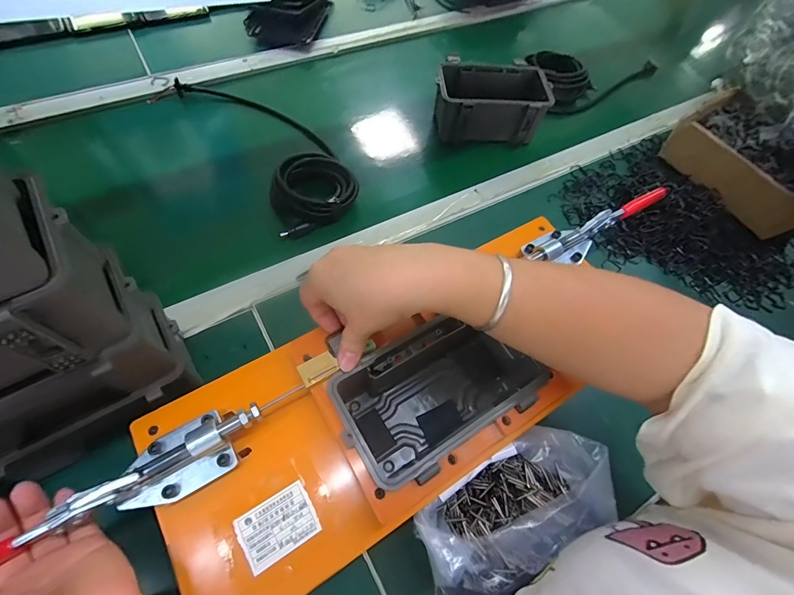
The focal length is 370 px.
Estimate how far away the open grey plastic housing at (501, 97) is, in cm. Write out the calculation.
Edges: (435, 102), (554, 102)
Real size ≈ 19.5 cm
Size in the image = 554 - 435 = 119 px
Distance from the camera = focal length * real size / size in the image = 370 * 19.5 / 119 = 60.6 cm
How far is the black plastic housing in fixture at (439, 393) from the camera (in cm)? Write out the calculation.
Edges: (371, 476), (545, 366)
Real size ≈ 19.2 cm
Size in the image = sqrt((545 - 371)^2 + (476 - 366)^2) = 206 px
Distance from the camera = focal length * real size / size in the image = 370 * 19.2 / 206 = 34.5 cm
